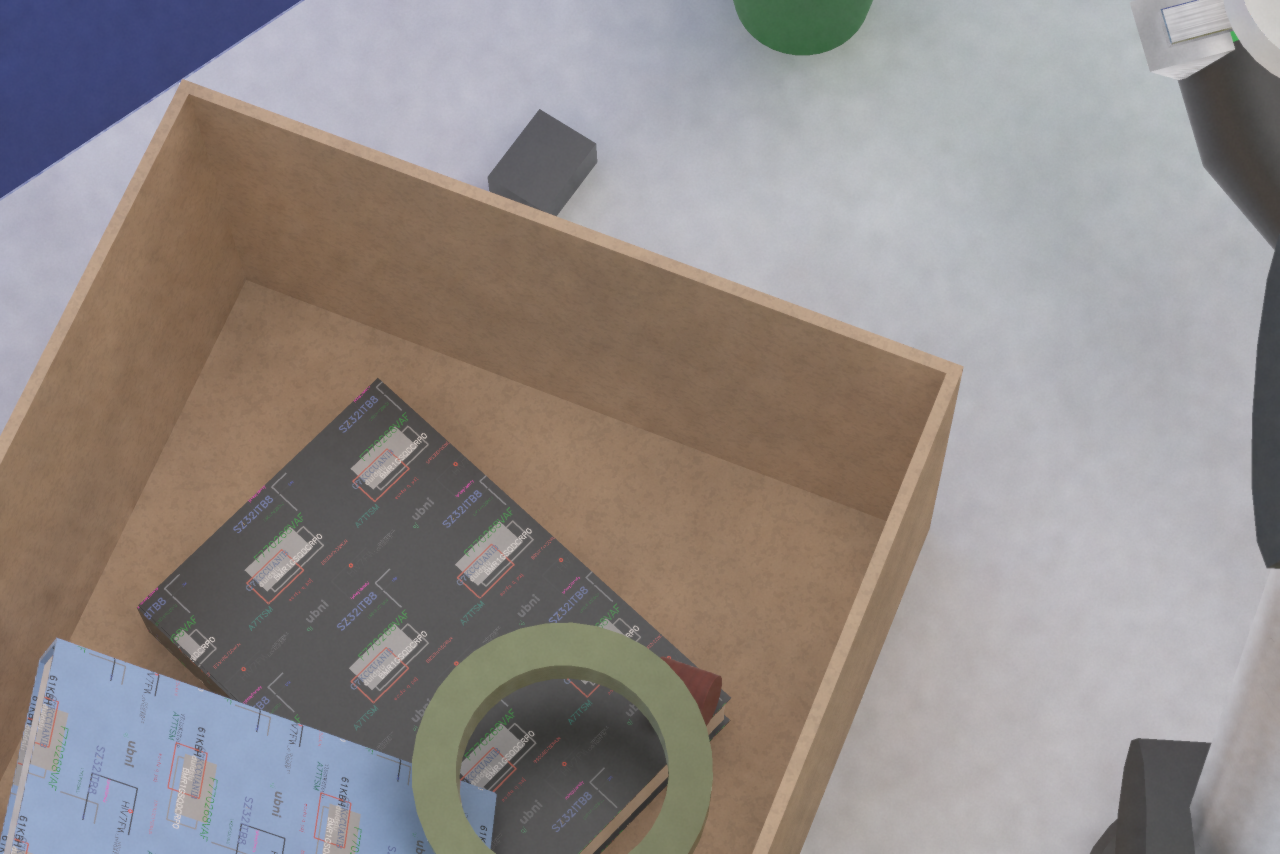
Question: How far apart, point to point, are the block at (544, 165) and the book at (399, 607) in metres? Roughly is fine.
Answer: 0.2 metres

Question: Tell me the distance from the camera to the book at (399, 607). I need it in metres. Roughly is fine.
Answer: 1.3 metres

Question: How far does the camera sit from the block at (544, 165) in metres? Roughly is fine.
Answer: 1.3 metres

Question: Depth estimate for the point at (1150, 845), please. I need it in metres. Roughly is fine.
Answer: 1.1 metres

Question: What's the range from the camera to the point at (308, 789) in metres? Roughly is fine.
Answer: 1.2 metres

Question: Estimate depth: the point at (526, 494). I need it in metres. Roughly is fine.
Answer: 1.3 metres

Question: How far is the point at (433, 320) from me, looking through this camera in metres? Roughly is fine.
Answer: 1.3 metres

Question: How much distance separates the camera from the point at (256, 539) in metres? Roughly is fine.
Answer: 1.3 metres

